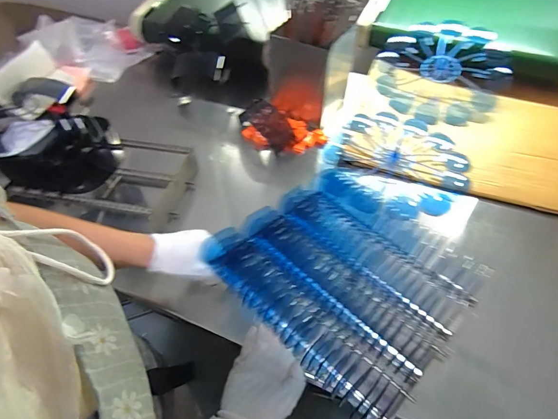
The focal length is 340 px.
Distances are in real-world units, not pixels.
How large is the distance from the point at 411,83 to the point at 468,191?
0.363 m

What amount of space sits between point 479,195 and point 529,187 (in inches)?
4.20

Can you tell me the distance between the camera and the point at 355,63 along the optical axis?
1.045 meters

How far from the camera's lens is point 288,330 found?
439 millimetres

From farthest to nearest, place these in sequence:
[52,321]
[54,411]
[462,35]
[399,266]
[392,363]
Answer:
[462,35] → [399,266] → [392,363] → [52,321] → [54,411]

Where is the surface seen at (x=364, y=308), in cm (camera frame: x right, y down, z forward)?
(11.9, 13.7, 47.0)

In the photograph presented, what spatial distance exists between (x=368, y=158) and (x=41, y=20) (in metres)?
1.050

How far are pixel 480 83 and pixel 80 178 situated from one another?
96.0 cm

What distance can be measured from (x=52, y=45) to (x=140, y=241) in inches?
36.04

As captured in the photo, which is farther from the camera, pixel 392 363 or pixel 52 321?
pixel 392 363

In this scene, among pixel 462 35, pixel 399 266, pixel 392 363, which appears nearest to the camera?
pixel 392 363

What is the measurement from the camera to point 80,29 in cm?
106.4

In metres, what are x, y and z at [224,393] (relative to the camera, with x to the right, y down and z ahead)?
(-0.069, 0.235, 0.433)

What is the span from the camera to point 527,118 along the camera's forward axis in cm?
84.5

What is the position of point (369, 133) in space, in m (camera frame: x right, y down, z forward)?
(0.217, -0.182, 0.822)

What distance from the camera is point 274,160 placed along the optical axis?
799 mm

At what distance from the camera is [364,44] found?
1.025 meters

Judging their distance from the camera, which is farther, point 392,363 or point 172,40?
point 172,40

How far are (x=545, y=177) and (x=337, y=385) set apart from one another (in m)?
0.650

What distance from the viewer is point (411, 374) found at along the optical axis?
0.412 meters

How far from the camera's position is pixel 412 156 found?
0.764 meters

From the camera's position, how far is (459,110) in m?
0.874

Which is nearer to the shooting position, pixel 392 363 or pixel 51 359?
pixel 51 359
